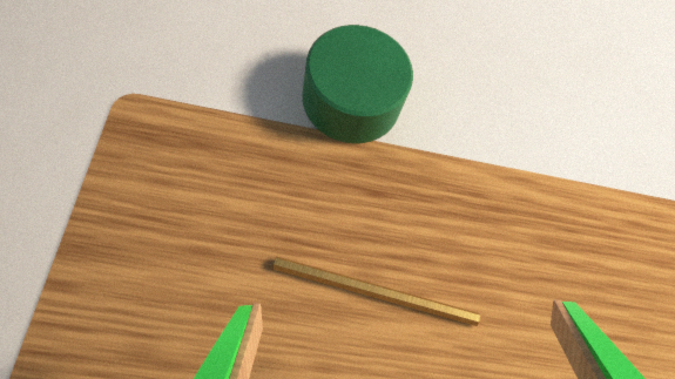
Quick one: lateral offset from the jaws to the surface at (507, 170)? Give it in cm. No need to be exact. Probably 5 cm to the right.
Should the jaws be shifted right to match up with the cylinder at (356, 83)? no
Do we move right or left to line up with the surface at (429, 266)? Hmm, right.
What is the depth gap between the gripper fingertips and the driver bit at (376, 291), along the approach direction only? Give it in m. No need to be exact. Estimated 0.06 m.
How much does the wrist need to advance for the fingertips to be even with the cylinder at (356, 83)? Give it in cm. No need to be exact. The cylinder at (356, 83): 9 cm.
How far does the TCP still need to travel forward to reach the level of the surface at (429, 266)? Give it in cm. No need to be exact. Approximately 7 cm.
